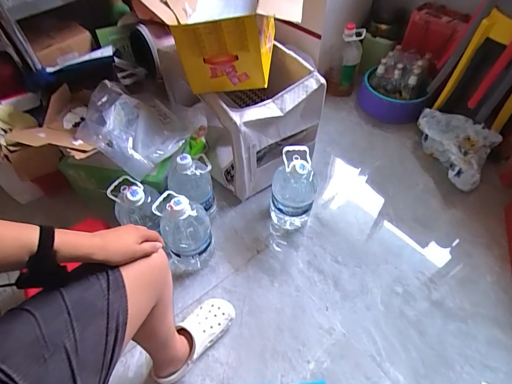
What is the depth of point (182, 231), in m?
0.976
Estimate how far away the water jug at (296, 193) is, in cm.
113.9
